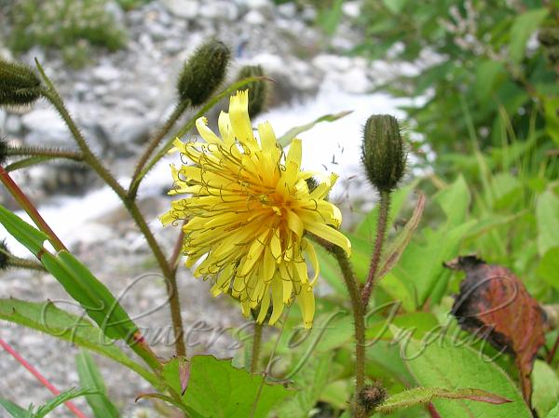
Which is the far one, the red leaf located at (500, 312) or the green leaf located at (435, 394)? red leaf
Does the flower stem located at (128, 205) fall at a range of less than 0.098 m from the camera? No
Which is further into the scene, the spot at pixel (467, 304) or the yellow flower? spot at pixel (467, 304)
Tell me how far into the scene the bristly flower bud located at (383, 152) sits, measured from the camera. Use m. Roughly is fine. 0.19
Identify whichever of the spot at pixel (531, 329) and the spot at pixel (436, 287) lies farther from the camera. spot at pixel (436, 287)
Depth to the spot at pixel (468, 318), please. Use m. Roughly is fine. 0.22
